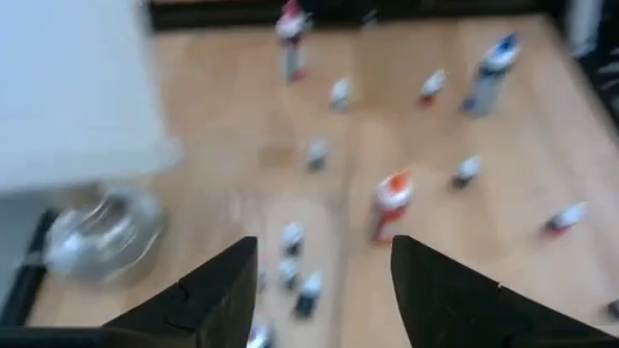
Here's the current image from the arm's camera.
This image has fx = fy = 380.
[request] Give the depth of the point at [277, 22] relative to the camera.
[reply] 69.3cm.
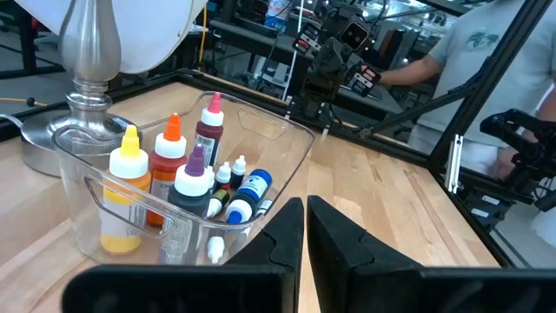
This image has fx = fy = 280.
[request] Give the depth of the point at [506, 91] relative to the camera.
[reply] 79.5cm.
